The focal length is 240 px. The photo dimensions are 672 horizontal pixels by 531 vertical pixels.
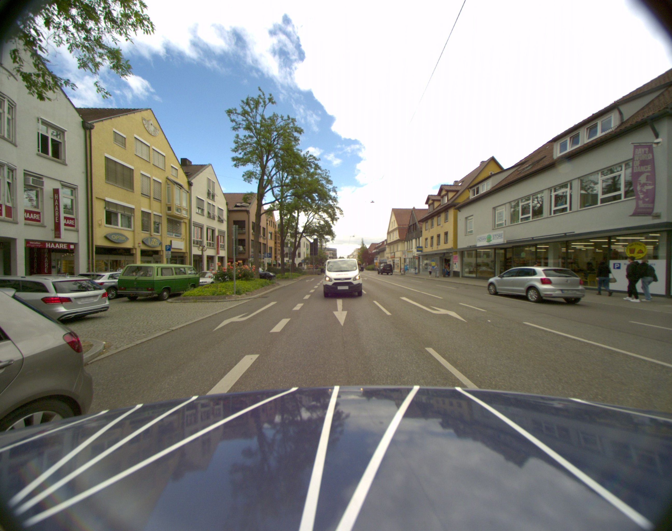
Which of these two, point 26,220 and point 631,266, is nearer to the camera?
point 631,266

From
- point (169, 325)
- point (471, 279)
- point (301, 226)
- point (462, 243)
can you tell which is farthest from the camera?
point (301, 226)

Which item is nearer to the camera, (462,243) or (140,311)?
(140,311)

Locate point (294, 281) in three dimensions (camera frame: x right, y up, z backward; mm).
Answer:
(-4719, -1507, -25869)

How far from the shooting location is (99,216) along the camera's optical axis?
57.4ft

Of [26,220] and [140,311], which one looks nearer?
[140,311]

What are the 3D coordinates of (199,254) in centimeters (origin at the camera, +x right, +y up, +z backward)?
(-1782, 174, -3059)

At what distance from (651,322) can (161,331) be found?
532 inches

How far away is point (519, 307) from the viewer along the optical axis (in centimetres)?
842

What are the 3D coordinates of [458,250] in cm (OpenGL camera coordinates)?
(1395, 200, -2711)

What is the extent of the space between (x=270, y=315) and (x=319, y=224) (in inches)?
1030

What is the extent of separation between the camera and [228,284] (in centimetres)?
1455

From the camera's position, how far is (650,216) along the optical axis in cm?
1041

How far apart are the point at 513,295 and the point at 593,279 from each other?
2977 millimetres

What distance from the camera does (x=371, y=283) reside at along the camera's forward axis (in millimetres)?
19785

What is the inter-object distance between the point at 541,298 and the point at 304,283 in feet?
61.6

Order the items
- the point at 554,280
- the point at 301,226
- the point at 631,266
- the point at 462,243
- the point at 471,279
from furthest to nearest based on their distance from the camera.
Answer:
the point at 301,226 > the point at 462,243 > the point at 471,279 > the point at 631,266 > the point at 554,280

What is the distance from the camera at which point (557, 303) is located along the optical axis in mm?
8336

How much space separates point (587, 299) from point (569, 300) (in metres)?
0.43

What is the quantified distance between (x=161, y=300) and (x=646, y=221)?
23.5m

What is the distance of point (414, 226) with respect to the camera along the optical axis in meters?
42.8

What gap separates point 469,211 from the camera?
24.9 m

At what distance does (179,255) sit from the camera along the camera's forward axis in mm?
27918
